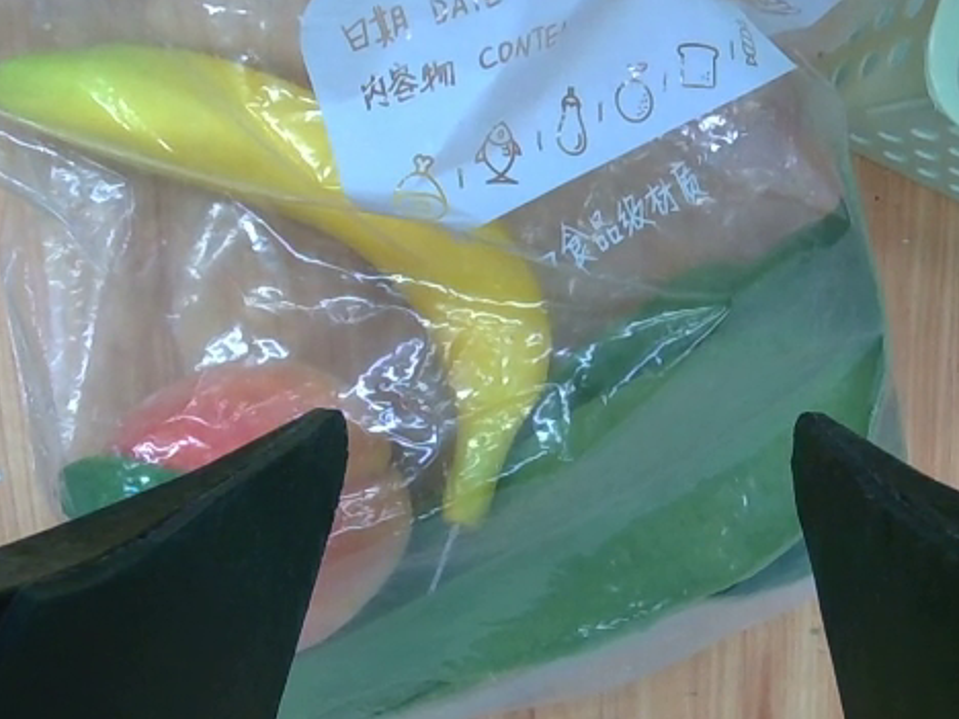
Which way, left or right, is the correct direction to pan the camera to centre the yellow banana at (259,140)? Left.
Which side of the image is free of the yellow banana at (259,140), left or right? Right.
In OpenGL-style texture coordinates with v = 0 at the bottom of the image, which has the smaller v, the white label at (546,68) or the red-orange round fruit at (371,509)? The red-orange round fruit.
